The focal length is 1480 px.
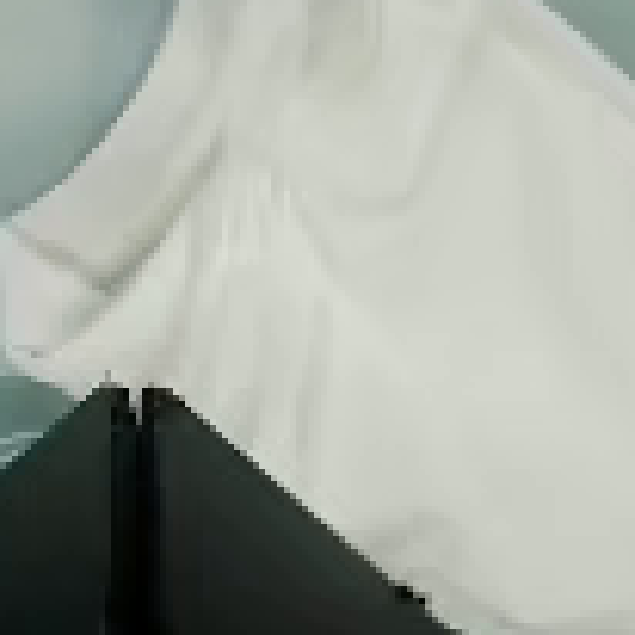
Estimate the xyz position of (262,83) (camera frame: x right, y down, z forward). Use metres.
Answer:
(-0.016, -0.068, 0.428)

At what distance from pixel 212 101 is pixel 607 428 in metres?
0.164

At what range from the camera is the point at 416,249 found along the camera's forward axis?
44.9 centimetres

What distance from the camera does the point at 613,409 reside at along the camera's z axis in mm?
479

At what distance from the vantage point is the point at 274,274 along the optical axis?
1.402 ft

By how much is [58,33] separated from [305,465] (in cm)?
14.1

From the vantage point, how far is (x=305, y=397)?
43.0 centimetres

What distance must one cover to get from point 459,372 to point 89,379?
117 millimetres

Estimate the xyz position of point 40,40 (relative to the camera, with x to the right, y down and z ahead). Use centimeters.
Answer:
(-7.6, -7.6, 39.8)

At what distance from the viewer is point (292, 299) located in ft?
1.411

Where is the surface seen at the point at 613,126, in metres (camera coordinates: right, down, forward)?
(0.094, -0.061, 0.483)

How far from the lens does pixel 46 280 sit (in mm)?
396

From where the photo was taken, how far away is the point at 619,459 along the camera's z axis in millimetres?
480

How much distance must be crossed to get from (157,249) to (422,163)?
90mm

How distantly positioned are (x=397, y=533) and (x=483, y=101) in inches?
5.27

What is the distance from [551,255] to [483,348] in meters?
0.038

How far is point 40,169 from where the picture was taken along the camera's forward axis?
0.396m

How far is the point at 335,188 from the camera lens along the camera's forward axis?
438 mm
